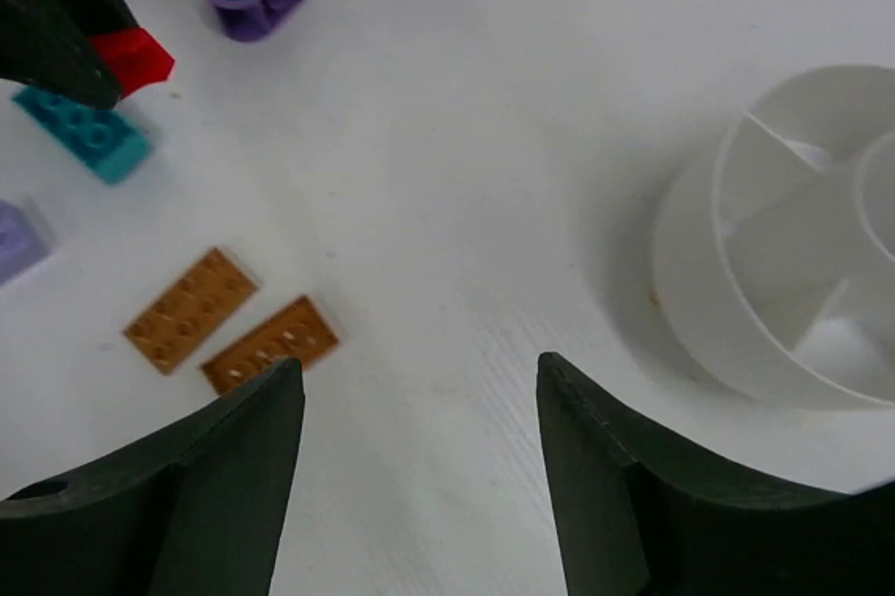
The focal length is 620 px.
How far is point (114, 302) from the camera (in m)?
0.322
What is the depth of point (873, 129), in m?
0.301
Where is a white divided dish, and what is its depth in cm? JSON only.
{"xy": [796, 255], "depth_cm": 26.3}
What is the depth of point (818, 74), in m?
0.269
